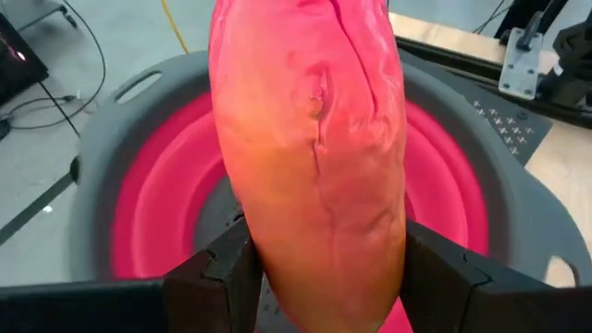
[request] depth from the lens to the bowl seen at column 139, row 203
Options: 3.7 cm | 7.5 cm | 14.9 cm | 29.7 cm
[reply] 14.9 cm
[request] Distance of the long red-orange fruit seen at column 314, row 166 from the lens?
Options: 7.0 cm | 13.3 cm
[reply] 7.0 cm
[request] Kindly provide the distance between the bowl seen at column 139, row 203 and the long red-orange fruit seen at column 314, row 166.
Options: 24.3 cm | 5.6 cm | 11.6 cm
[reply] 11.6 cm
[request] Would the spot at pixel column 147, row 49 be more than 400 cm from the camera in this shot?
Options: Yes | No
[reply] No
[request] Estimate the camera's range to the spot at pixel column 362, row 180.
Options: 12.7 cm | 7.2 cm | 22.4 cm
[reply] 7.2 cm
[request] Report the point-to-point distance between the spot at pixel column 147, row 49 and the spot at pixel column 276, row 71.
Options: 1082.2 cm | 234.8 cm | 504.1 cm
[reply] 234.8 cm
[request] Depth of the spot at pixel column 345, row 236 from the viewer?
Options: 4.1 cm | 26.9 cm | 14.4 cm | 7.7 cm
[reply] 7.7 cm
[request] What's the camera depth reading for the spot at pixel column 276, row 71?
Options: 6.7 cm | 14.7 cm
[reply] 6.7 cm
